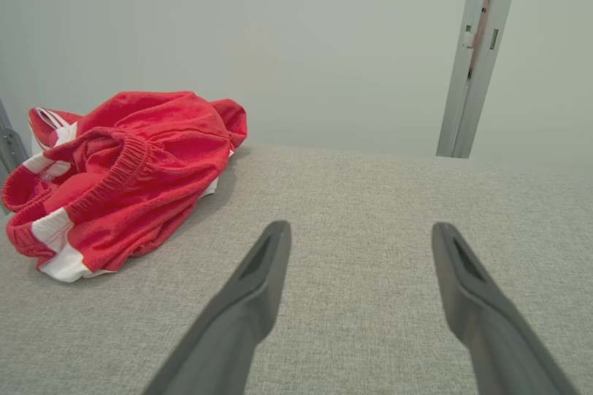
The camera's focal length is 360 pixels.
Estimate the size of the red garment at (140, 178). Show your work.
Physical size: about 18.6 cm
Edges: (4, 204), (226, 163)
Size in pixels = sqrt((226 - 4)^2 + (204 - 163)^2) = 226 px
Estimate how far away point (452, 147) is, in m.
0.776
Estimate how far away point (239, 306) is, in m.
0.075
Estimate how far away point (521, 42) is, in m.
0.659
